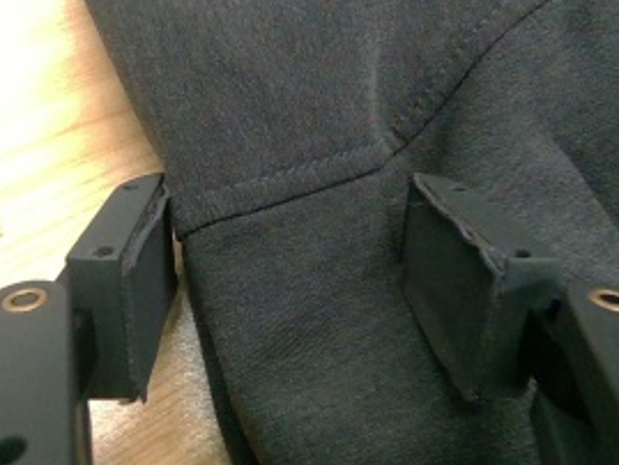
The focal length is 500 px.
- Can you tell how far the spot at (360, 113) is from the camera?
- ~12.0 cm
- delta depth the spot at (65, 1) vs the spot at (208, 61)?
- ~3.0 cm
- In this image, is the spot at (555, 26) over 30 cm away from the camera? True or false?
- false
